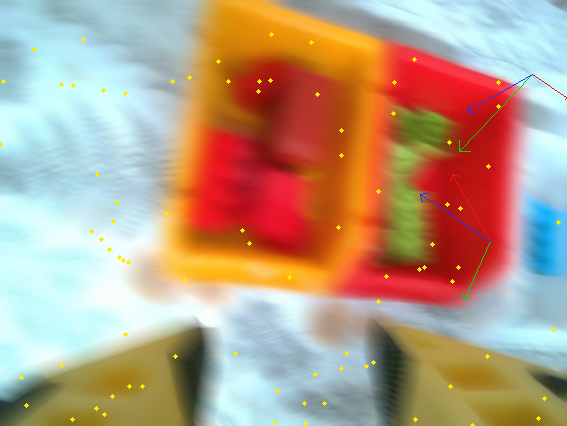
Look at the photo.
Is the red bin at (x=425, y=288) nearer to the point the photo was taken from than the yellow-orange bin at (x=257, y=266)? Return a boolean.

False

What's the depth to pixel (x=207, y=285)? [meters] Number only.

0.266

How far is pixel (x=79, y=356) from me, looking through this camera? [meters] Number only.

0.239

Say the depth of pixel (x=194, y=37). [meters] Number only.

0.273

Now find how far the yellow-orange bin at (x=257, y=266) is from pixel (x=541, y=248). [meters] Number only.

0.277

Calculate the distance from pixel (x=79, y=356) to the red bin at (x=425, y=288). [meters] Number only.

0.261

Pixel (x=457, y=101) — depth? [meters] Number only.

0.279

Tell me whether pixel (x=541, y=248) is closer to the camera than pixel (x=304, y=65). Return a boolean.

False

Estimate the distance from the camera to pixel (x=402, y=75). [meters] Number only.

0.254

